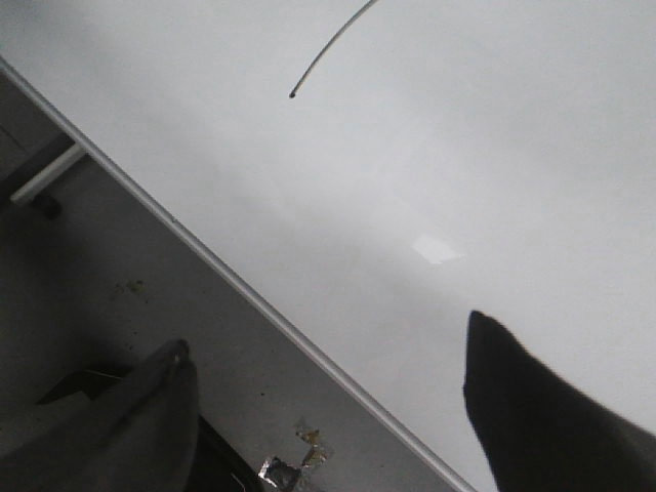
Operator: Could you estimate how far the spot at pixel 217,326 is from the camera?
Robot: Roughly 1.193 meters
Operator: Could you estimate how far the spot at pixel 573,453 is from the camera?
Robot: Roughly 0.071 meters
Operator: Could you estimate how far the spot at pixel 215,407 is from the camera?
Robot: Roughly 1.128 meters
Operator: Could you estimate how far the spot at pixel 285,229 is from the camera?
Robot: Roughly 0.433 meters
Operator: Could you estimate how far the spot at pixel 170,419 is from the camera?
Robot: Roughly 0.097 meters
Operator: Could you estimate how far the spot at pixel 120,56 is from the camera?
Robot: Roughly 0.458 meters
